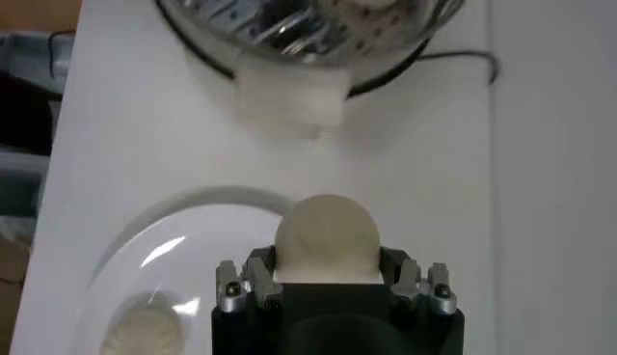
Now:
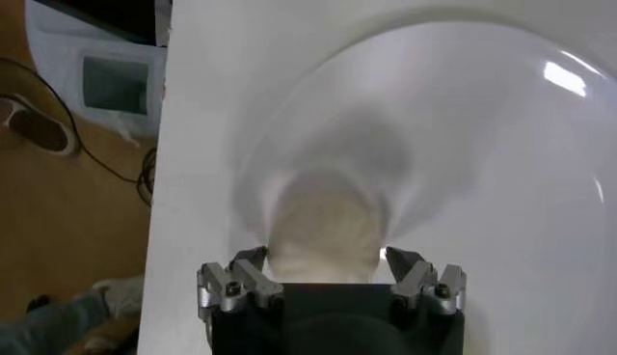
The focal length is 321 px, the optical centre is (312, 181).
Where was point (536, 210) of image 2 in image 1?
hidden
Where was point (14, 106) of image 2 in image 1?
out of view
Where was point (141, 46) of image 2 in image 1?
[36, 158]
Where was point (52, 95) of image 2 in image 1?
out of view
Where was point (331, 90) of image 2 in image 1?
[148, 244]
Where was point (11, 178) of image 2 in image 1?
out of view
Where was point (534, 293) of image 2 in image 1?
out of view
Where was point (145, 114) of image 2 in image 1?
[35, 217]
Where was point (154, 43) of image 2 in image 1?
[50, 155]
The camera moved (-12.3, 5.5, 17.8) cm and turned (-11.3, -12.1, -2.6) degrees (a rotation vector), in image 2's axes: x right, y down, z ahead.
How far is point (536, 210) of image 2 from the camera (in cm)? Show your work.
Match in image 1: hidden, so can't triangulate
Estimated depth ~ 24.2 cm
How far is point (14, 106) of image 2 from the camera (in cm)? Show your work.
Match in image 1: out of view, so can't triangulate
Estimated depth ~ 97.0 cm
